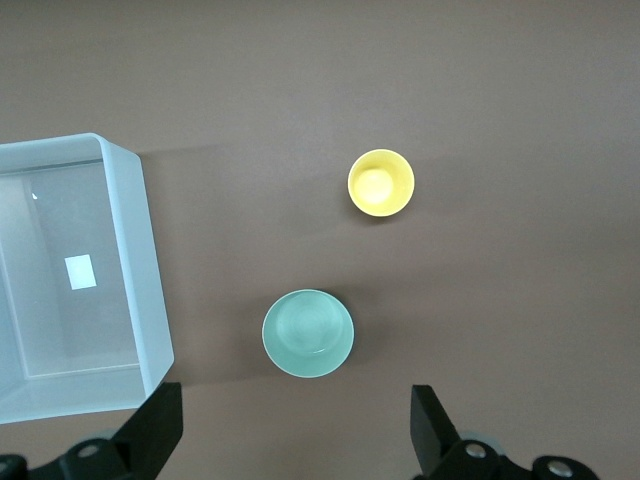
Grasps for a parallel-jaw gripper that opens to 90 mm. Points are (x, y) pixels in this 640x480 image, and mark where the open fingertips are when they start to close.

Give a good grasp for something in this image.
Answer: [[334, 335], [359, 338]]

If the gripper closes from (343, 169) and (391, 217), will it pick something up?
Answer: Yes

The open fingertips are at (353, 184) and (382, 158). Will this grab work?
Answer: No

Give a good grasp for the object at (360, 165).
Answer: [[369, 149], [387, 218]]

